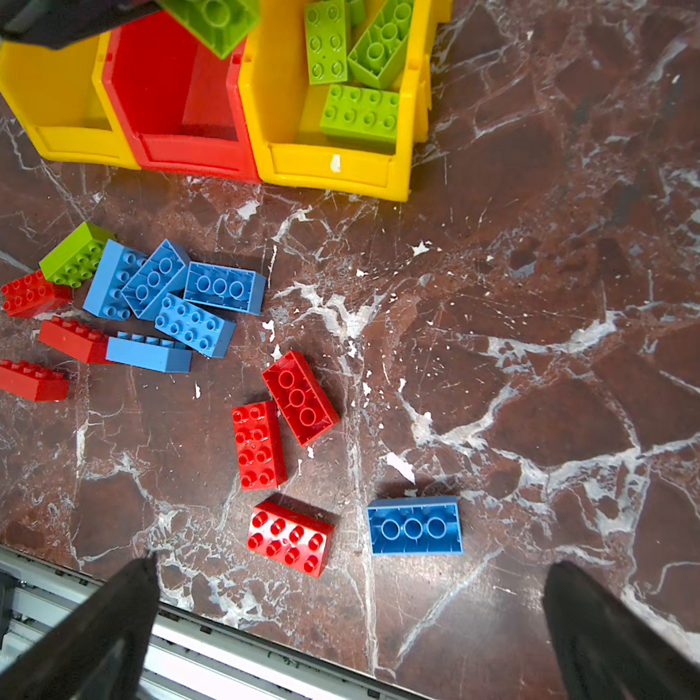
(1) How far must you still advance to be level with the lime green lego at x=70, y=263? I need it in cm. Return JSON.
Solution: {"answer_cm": 31}
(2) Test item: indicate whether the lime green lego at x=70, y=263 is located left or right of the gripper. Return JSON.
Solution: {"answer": "left"}
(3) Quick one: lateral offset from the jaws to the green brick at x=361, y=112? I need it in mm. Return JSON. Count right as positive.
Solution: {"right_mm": 17}
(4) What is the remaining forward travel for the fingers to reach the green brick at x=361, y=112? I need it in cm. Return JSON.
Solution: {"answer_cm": 29}
